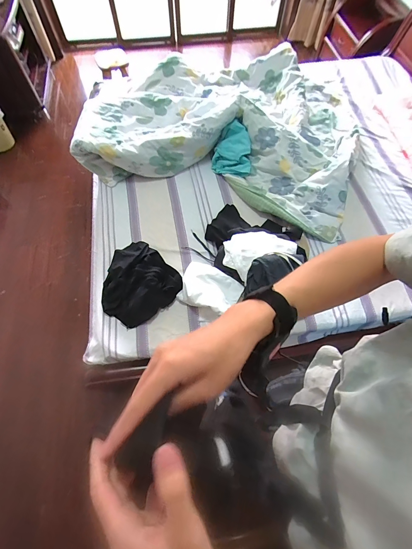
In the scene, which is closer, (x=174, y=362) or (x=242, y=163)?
(x=174, y=362)

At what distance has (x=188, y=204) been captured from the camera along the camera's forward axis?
1342 mm

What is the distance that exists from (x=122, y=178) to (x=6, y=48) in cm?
137.0

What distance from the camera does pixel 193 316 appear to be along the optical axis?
1.06m

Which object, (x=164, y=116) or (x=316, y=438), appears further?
(x=164, y=116)

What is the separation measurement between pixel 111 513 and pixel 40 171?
2.22 meters

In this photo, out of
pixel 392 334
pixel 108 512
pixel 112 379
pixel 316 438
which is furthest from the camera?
pixel 112 379

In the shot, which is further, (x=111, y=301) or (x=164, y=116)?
(x=164, y=116)

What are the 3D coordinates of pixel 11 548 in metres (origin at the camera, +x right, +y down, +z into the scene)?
(-0.871, 1.230, 1.264)

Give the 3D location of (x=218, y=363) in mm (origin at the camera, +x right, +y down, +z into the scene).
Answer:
(11, 82, 259)

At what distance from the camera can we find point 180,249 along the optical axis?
4.051 ft

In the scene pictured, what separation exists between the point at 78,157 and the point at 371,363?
1.42 metres

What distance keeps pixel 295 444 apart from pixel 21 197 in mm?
2197

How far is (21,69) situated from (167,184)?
154.4 centimetres

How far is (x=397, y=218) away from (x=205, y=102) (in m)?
1.13

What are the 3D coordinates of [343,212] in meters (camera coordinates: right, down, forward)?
(0.625, -0.283, 1.288)

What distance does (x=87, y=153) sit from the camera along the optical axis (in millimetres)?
1297

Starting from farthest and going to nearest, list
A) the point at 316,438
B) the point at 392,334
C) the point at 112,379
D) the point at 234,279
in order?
the point at 112,379
the point at 234,279
the point at 316,438
the point at 392,334

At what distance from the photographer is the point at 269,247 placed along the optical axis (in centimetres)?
106.4

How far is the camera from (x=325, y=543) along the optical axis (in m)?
0.39

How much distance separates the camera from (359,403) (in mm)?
363

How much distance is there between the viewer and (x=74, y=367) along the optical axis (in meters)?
1.42

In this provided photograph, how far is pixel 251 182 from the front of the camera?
134.3 centimetres
